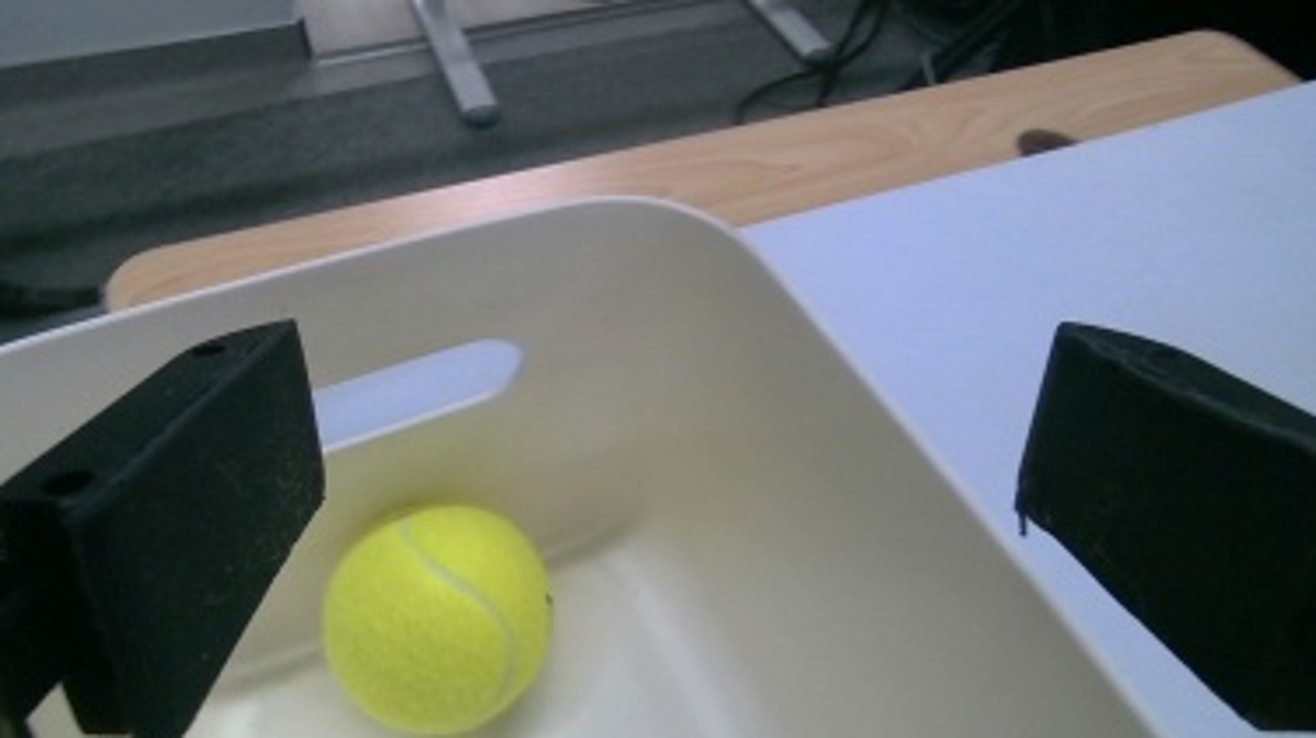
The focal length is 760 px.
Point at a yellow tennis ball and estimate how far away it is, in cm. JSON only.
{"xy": [439, 617], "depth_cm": 21.2}
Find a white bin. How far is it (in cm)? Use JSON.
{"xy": [862, 578], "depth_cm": 17.6}
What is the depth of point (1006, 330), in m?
0.365
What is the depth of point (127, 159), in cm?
137.5
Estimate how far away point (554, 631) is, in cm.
26.4
